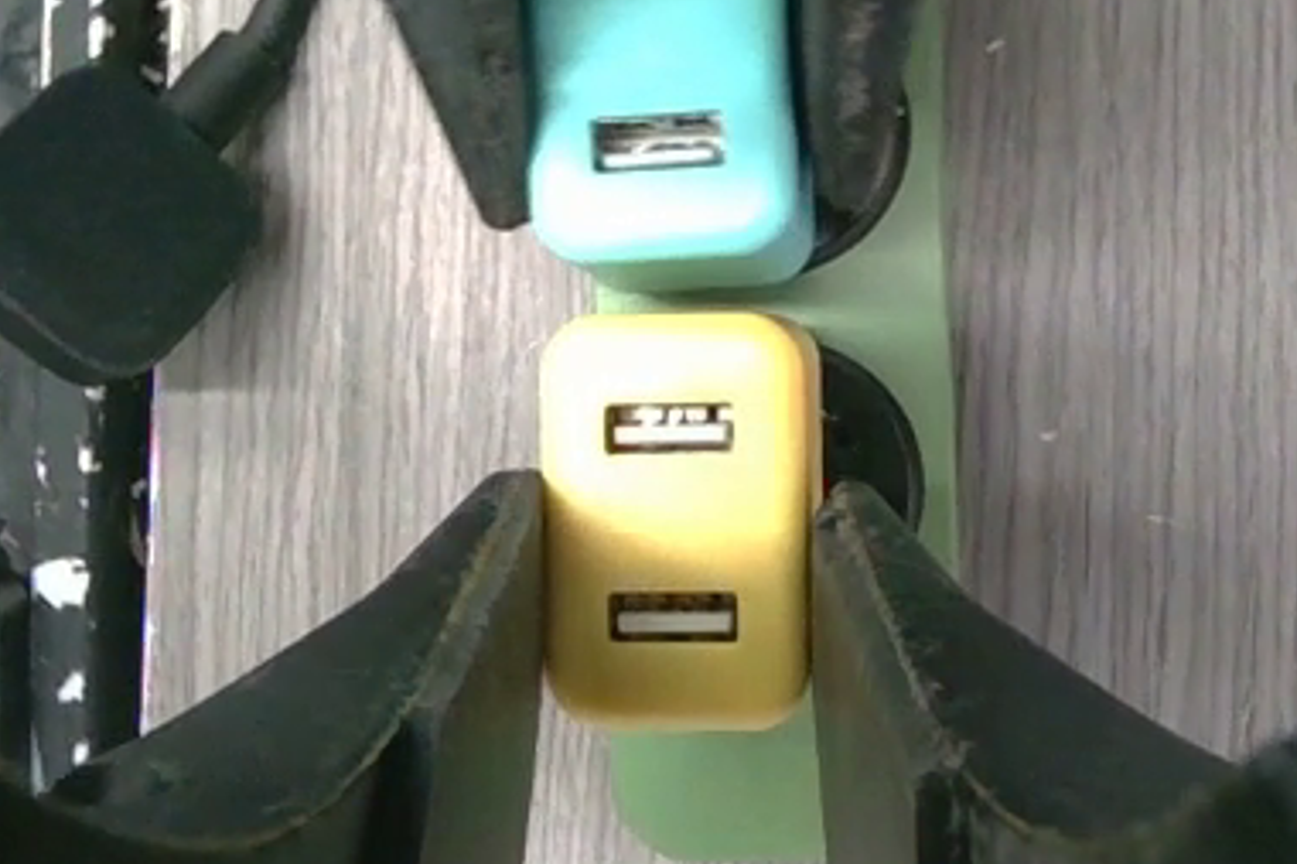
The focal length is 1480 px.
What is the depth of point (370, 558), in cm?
22.1
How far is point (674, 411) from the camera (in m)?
0.140
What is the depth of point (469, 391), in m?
0.219
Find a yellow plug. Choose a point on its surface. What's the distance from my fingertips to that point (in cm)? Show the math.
Where the fingertips would meet: at (671, 512), depth: about 14.9 cm
Yellow plug: at (674, 391), depth: about 14.0 cm
Ahead = object depth - fingertip depth = 14.0 - 14.9 = -0.9 cm
Right of the fingertips: about 0.0 cm
Down from the fingertips: about -1.2 cm
Distance = sqrt(ahead^2 + right^2 + down^2) = sqrt((-0.9)^2 + 0.0^2 + (-1.2)^2) = 1.5 cm
